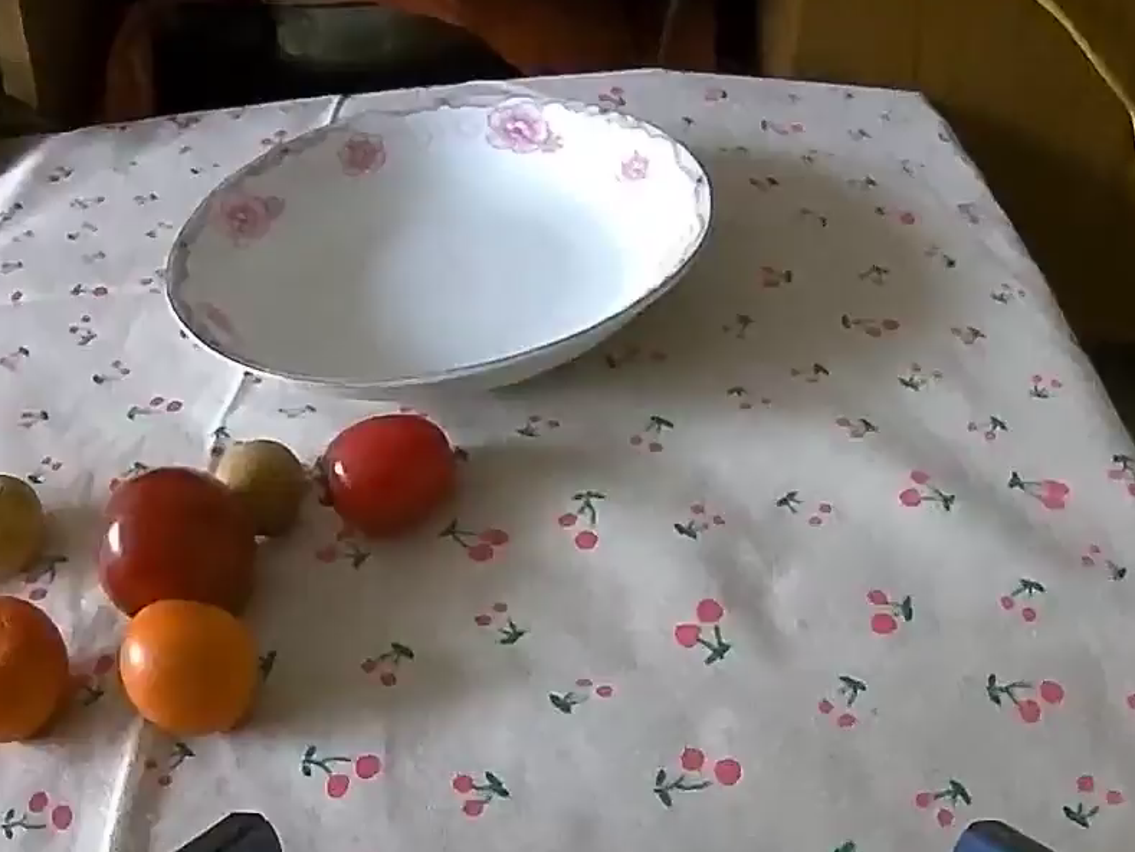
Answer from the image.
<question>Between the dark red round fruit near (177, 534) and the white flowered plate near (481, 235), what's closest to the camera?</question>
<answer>The dark red round fruit.</answer>
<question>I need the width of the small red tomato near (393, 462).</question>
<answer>35 millimeters.</answer>
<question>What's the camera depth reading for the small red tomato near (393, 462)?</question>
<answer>275 millimeters.</answer>
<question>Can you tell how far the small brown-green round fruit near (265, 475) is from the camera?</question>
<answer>280 millimeters.</answer>
